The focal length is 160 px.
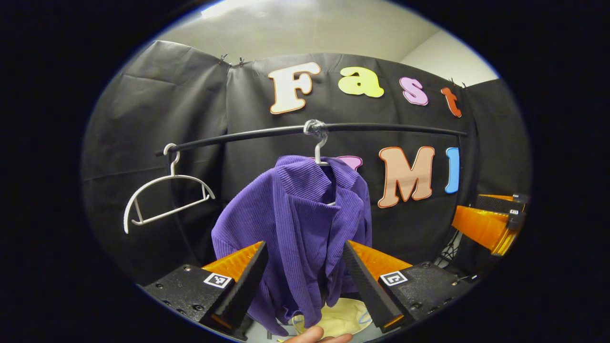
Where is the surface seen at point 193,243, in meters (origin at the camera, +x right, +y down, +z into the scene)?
(-0.453, 0.320, 0.433)

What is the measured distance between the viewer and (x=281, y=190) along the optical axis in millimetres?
207

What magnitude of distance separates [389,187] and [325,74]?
0.68m

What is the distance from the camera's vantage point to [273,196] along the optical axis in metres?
0.20

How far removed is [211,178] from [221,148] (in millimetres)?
161

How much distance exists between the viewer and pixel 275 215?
0.20 metres

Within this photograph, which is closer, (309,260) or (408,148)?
(309,260)

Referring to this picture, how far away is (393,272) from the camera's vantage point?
7.0cm

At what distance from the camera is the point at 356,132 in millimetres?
581

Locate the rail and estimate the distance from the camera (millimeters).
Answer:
(381, 127), 269 millimeters

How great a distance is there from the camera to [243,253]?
0.358 ft

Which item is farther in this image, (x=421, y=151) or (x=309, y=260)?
(x=421, y=151)

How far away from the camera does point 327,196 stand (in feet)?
0.88

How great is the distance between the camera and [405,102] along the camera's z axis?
0.55 m

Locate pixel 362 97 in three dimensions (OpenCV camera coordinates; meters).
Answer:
(0.260, -0.391, 0.573)

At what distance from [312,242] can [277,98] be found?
679mm

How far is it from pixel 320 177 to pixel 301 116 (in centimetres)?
47.4

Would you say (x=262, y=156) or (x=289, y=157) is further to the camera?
(x=262, y=156)
